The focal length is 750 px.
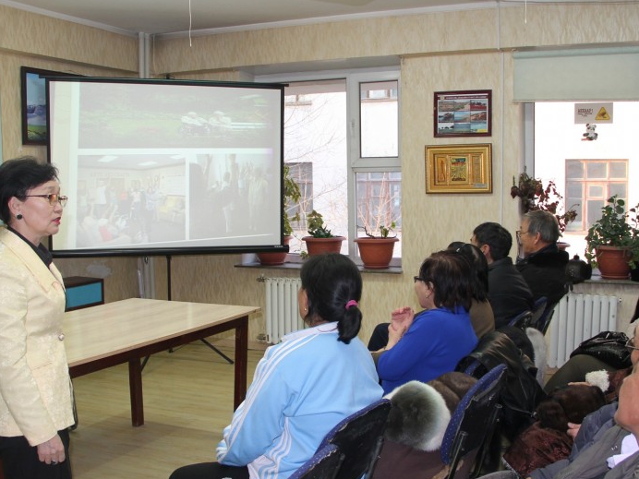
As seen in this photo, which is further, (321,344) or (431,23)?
(431,23)

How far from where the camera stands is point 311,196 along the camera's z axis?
6575mm

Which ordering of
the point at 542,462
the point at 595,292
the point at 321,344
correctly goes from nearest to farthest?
the point at 321,344
the point at 542,462
the point at 595,292

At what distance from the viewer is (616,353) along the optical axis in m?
3.50

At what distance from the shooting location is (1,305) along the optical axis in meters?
2.18

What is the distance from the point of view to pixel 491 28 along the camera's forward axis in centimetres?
544

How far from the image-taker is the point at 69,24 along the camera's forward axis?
19.4 feet

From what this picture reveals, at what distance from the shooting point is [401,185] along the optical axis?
19.6 ft

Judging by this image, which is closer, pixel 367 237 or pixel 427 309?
pixel 427 309

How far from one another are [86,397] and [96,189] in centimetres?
154

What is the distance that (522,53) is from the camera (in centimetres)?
543

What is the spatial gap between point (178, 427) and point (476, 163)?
2.91m

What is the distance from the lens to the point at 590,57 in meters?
5.25

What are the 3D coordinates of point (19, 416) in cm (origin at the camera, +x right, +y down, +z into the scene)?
(-87, 52, 219)

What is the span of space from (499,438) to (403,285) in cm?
290

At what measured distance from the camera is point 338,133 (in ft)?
21.1

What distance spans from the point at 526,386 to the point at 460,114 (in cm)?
310

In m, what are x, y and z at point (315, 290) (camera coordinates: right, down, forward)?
(-0.01, 0.15, 2.16)

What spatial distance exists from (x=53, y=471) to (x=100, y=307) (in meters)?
2.17

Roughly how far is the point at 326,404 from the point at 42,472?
3.08 feet

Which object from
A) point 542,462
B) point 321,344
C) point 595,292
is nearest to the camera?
point 321,344

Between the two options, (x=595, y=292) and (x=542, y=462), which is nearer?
(x=542, y=462)

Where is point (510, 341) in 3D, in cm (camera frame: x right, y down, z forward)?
(77, 41, 297)
